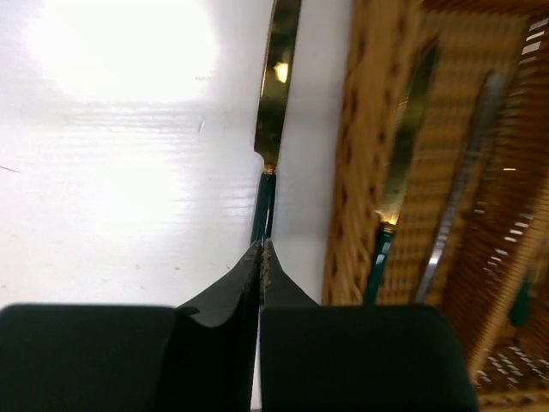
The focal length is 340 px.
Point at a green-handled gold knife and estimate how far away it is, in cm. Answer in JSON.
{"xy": [285, 19], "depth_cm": 17.1}
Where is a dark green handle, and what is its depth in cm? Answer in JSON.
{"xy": [262, 227], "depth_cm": 22.3}
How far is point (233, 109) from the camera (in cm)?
19.2
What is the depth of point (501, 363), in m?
0.275
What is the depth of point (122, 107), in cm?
18.5
